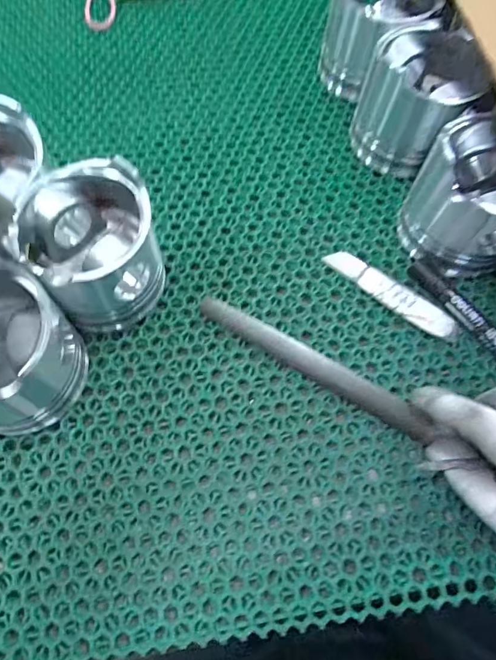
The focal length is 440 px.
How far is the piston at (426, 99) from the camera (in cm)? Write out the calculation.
Opposite edges: (464, 30), (355, 155)
Physical span ≈ 13.9 cm
Span in pixels = √((464 − 355)² + (155 − 30)²) = 166 px
Depth = focal length × physical span ÷ span in pixels = 440 × 13.9 ÷ 166 = 36.8 cm
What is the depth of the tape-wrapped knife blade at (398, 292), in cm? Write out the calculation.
Opposite edges: (327, 255), (457, 338)
Physical span ≈ 11.9 cm
Span in pixels = √((457 − 327)² + (338 − 255)²) = 154 px
Depth = focal length × physical span ÷ span in pixels = 440 × 11.9 ÷ 154 = 34.0 cm
